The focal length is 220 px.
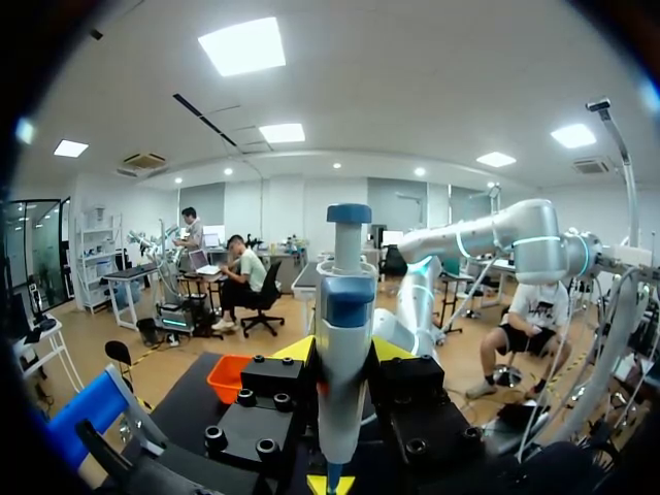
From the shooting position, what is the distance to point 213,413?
408mm

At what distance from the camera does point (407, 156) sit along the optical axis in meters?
3.647

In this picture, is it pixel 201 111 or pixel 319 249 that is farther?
pixel 319 249

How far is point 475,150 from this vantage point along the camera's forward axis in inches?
112.85

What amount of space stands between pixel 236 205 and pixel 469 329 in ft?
18.453

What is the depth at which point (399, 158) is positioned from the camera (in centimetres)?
365.6

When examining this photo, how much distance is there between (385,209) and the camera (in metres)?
5.407

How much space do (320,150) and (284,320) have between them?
2.838 metres

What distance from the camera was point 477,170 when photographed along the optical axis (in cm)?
377.9

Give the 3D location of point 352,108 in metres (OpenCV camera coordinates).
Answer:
(0.130, -1.759, 2.142)

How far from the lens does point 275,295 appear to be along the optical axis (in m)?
2.617

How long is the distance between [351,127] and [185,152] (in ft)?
9.083

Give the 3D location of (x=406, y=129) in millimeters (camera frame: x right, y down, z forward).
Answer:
(928, -1822, 2614)

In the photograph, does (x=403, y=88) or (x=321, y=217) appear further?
(x=321, y=217)

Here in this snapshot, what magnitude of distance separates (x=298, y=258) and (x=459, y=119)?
11.411 ft

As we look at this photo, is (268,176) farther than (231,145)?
Yes

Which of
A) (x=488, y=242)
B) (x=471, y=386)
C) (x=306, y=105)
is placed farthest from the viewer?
(x=306, y=105)

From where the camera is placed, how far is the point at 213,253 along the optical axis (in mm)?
4670

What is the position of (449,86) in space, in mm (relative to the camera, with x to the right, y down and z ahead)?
(1032, -1647, 1413)

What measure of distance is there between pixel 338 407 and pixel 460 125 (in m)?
3.168

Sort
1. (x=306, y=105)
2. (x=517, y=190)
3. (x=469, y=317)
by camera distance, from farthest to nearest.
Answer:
(x=517, y=190) > (x=469, y=317) > (x=306, y=105)

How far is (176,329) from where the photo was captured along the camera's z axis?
197.9 cm

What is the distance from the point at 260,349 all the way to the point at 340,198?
407.5cm
